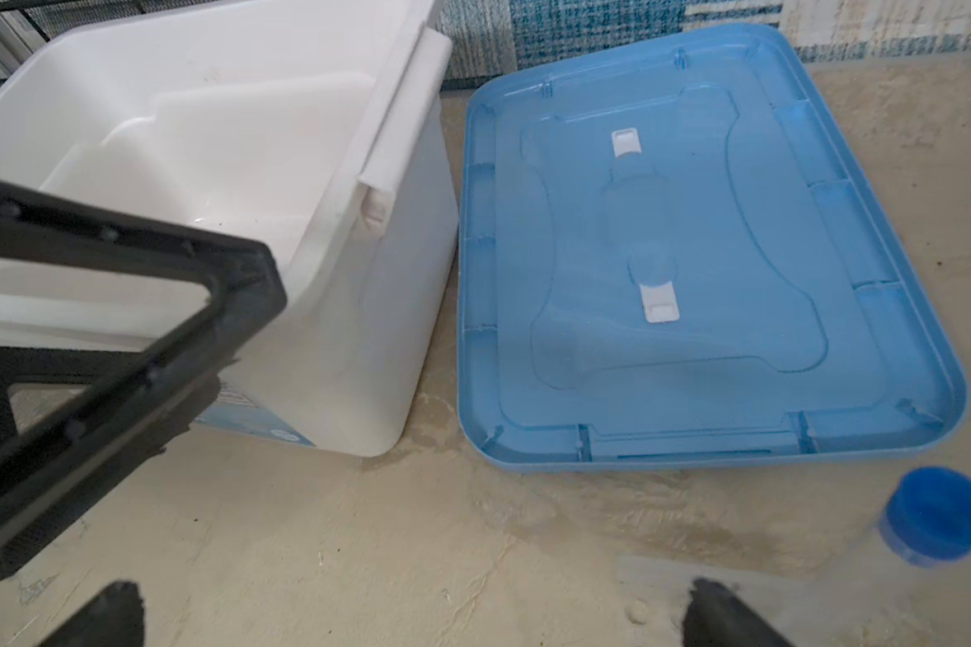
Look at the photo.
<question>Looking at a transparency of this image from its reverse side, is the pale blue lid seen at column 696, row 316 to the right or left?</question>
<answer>left</answer>
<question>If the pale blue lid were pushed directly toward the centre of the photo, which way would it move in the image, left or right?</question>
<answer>left</answer>
